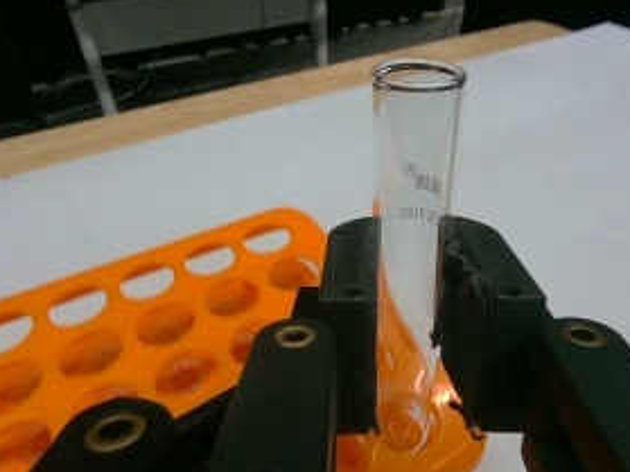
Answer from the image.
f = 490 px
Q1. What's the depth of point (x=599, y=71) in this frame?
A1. 16.8 inches

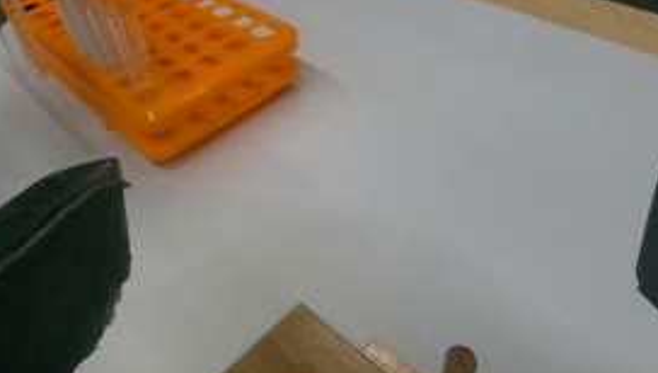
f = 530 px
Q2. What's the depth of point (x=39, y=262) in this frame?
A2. 2.5 inches

